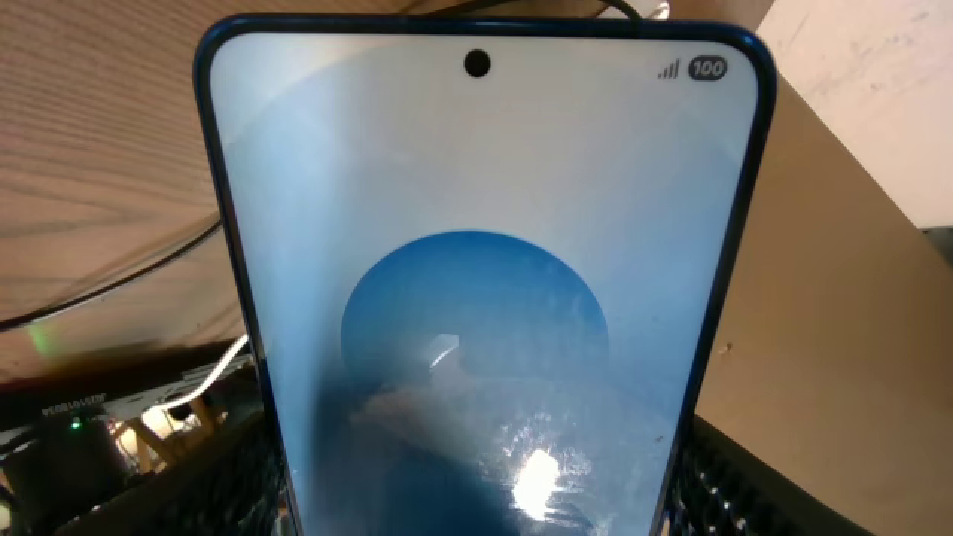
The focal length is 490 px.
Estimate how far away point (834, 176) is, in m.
0.690
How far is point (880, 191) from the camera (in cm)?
67.2
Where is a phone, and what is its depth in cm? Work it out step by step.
Pixel: (484, 173)
Edges: (236, 274), (728, 274)
Apparent size = 728 − 236 = 492 px
True size ≈ 7.2 cm
Distance from the camera = focal length × true size ÷ apparent size = 490 × 7.2 ÷ 492 = 7.2 cm
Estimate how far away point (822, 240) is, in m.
0.692
